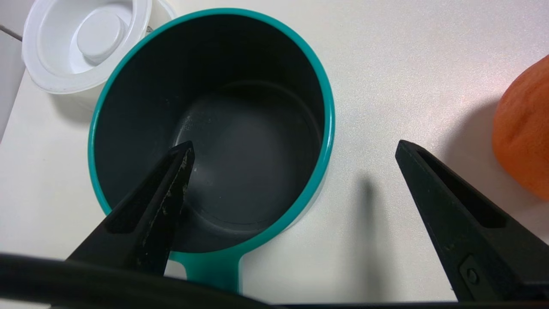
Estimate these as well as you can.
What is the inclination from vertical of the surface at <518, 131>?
~3°

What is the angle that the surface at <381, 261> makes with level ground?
~0°

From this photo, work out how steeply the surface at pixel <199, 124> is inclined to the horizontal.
~1°

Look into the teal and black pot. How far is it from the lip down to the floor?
~62 mm

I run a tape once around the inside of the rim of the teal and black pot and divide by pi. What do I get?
~106 mm

